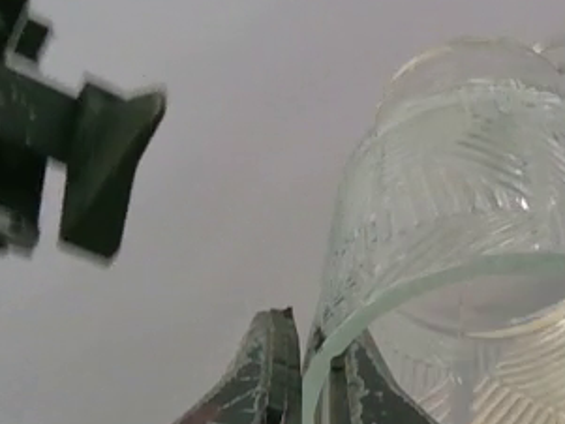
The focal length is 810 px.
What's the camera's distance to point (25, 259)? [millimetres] Maybe 729 millimetres.
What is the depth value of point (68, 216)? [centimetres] 31.2 centimetres.
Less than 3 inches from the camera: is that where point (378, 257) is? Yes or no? no
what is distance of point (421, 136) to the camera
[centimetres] Its depth is about 15.3 centimetres.
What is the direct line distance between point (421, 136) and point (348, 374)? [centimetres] That's roughly 6.0 centimetres.
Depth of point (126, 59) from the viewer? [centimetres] Roughly 69.6 centimetres.
